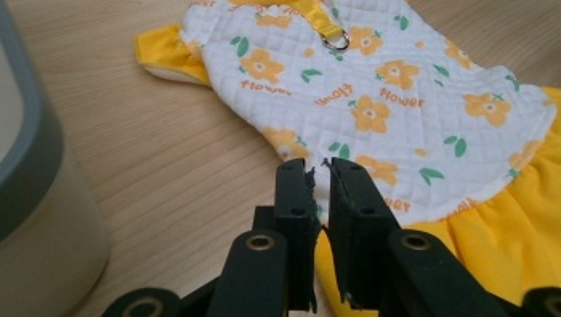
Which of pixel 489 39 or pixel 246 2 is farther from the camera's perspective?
pixel 489 39

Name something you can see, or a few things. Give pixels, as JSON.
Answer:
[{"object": "metal ring", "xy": [335, 40]}]

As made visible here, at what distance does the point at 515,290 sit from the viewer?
0.158 metres

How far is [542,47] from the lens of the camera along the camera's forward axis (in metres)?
0.297

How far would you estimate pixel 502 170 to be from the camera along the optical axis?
199mm

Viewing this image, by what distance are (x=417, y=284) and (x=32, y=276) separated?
12.0 cm

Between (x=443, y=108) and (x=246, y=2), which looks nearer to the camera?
(x=443, y=108)

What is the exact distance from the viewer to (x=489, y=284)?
15.8cm

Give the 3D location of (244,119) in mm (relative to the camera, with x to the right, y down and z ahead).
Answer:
(-21, -23, 208)

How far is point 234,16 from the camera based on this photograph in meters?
0.245

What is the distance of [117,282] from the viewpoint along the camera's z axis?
0.515 feet

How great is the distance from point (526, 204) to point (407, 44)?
0.148 metres

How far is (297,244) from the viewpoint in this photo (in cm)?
7.3

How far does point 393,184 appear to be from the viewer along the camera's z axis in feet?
0.599

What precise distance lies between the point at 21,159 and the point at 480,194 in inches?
8.13

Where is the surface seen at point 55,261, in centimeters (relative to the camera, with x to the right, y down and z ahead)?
(-7.8, 3.6, 11.9)

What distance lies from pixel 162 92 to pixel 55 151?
0.462ft

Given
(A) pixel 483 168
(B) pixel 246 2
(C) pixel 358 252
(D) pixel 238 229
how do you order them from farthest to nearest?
(B) pixel 246 2 → (A) pixel 483 168 → (D) pixel 238 229 → (C) pixel 358 252
